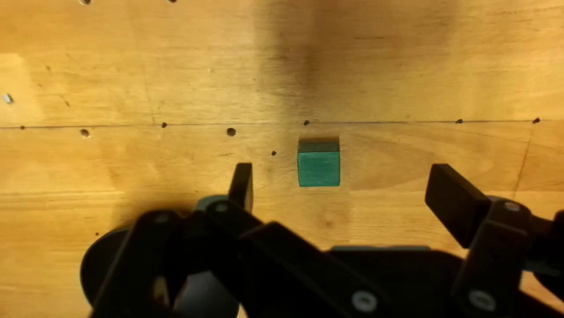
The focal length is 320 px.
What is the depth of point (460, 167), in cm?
33.1
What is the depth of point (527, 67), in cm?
29.1
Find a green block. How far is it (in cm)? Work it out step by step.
Pixel: (318, 153)
Edge pixels: (318, 142), (318, 186)
Span in the image = 186 - 142 = 44 px
Actual span: about 4.6 cm
Distance from the camera = focal length * actual span / span in the image = 320 * 4.6 / 44 = 33.5 cm
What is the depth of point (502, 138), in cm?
31.7
